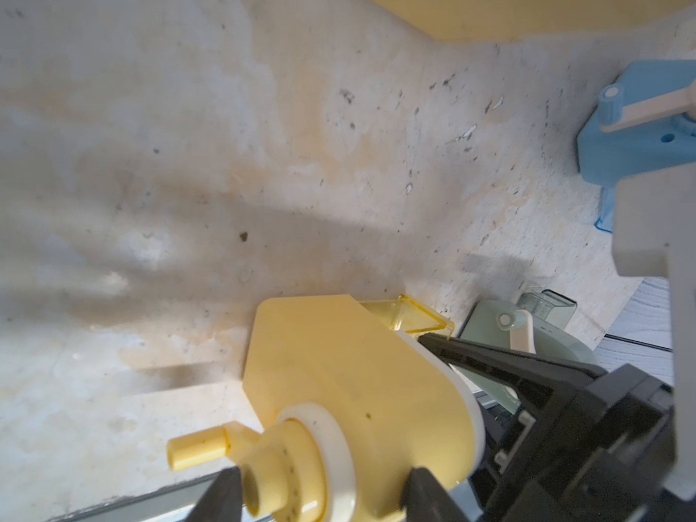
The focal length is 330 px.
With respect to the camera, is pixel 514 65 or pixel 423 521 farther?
pixel 514 65

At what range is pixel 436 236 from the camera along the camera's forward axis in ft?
0.63

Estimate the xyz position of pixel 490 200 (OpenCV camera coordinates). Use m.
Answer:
(0.084, -0.033, 0.214)

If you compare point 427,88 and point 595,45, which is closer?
point 427,88

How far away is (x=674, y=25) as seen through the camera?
0.27 meters

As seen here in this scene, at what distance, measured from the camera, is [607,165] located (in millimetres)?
245

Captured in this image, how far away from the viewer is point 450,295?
233 millimetres

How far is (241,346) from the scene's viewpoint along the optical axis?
0.14m

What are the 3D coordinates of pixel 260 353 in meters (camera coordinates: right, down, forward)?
(-0.036, 0.036, 0.130)

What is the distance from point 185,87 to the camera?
8.8cm

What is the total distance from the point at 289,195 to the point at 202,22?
53 millimetres

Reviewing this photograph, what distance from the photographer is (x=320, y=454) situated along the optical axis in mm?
86

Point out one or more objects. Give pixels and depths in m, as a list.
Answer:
- yellow plastic hand-crank pencil sharpener [357,413]: 0.094 m

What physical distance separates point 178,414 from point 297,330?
2.56 inches

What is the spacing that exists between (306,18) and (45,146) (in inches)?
3.10

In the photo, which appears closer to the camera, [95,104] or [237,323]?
[95,104]

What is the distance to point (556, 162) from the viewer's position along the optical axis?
0.807ft

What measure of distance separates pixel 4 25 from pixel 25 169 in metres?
0.03
